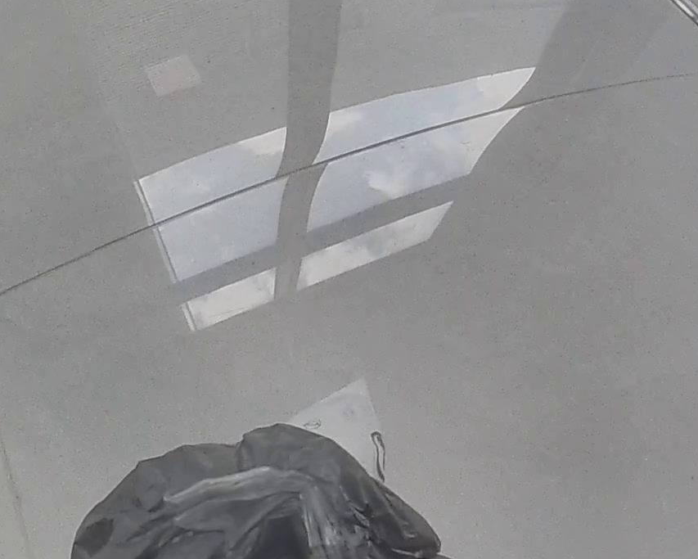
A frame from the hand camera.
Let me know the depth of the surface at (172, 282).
Looks like 9.5in.

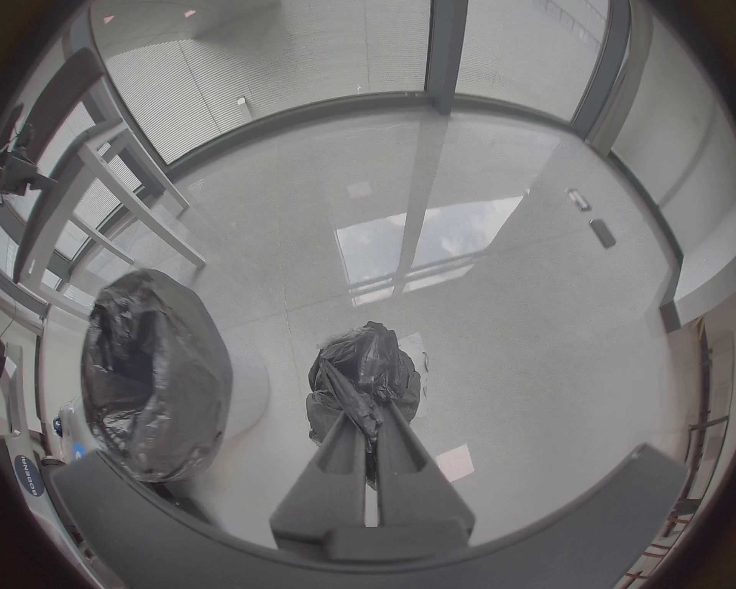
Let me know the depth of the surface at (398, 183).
Looks like 20.5in.

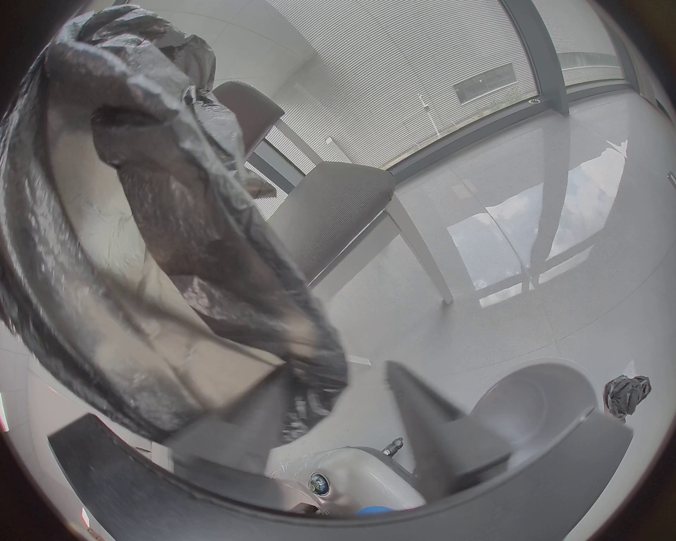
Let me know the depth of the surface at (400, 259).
Looks like 26.2in.

